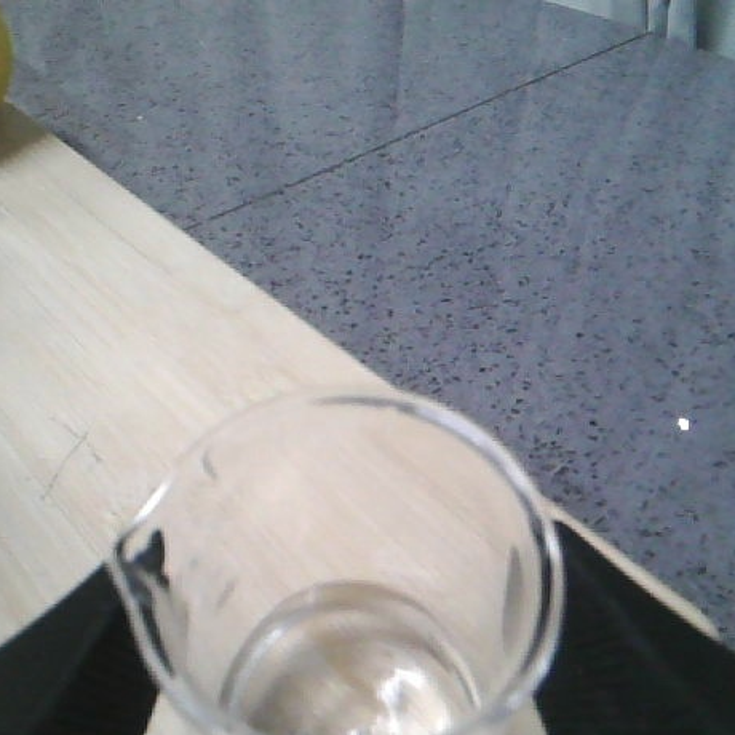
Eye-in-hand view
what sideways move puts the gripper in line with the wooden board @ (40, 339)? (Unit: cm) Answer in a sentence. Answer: The arm's lateral step to align the jaws with the wooden board is 8.5 cm left.
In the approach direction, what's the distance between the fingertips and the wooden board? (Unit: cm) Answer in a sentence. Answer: In the pointing direction, the distance still to close between the jaws and the wooden board is 10.5 cm.
